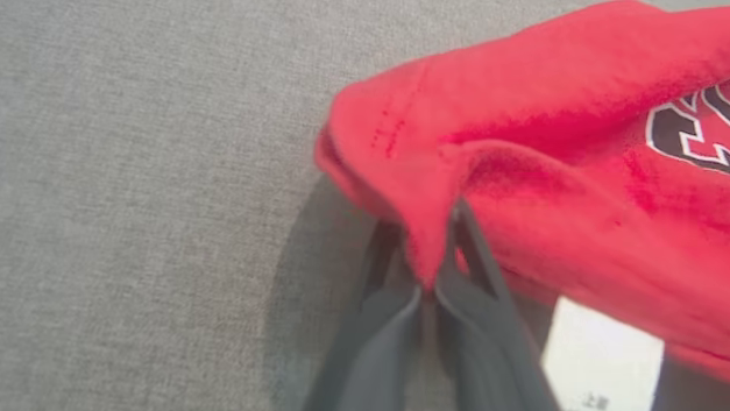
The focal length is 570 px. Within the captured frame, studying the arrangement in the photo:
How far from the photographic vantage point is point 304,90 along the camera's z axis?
204 millimetres

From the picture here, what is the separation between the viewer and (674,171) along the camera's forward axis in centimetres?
20.2

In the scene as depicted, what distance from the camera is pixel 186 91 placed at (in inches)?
7.63

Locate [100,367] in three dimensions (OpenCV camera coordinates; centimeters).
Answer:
(-6.1, 3.7, 14.2)

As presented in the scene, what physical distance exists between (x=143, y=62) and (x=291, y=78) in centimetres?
4.9

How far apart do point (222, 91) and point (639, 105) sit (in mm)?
147

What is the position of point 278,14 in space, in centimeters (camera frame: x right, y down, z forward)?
(-3.4, -7.6, 22.8)

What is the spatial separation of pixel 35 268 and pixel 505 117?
0.422 ft

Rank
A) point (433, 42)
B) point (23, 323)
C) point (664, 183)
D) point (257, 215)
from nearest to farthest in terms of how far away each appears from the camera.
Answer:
point (23, 323), point (257, 215), point (664, 183), point (433, 42)

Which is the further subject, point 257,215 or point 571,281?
point 257,215

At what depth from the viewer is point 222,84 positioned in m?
0.198

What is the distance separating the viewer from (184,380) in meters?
0.144

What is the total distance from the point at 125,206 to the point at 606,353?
0.423 ft

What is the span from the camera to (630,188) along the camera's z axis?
0.643 feet

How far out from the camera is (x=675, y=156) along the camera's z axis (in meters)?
0.212

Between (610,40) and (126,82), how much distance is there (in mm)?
169

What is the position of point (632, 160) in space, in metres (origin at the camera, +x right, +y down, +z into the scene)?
(0.101, -0.017, 0.205)

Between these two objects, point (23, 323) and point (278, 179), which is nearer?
point (23, 323)

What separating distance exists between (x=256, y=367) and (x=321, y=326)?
0.062ft

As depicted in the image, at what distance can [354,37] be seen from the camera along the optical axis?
0.228 m

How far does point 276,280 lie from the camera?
16.1 cm

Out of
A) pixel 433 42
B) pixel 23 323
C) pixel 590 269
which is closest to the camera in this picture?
pixel 590 269
